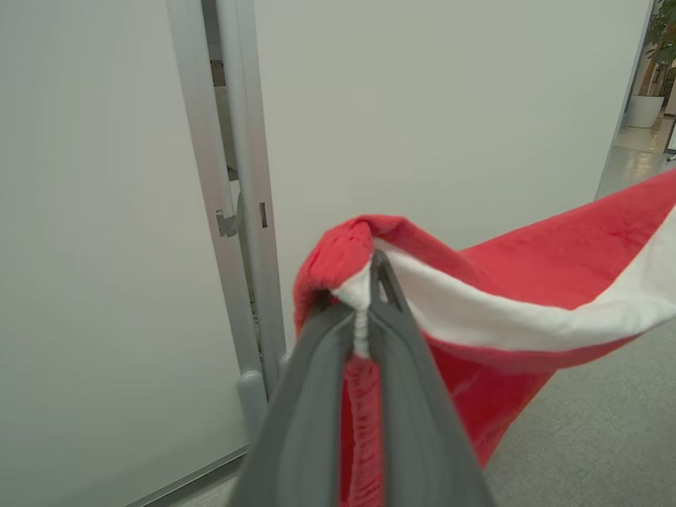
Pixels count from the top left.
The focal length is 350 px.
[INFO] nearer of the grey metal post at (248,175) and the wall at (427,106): The grey metal post
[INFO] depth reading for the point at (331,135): 45.8 centimeters
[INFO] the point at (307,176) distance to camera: 46.4 centimeters
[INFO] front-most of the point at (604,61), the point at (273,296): The point at (273,296)
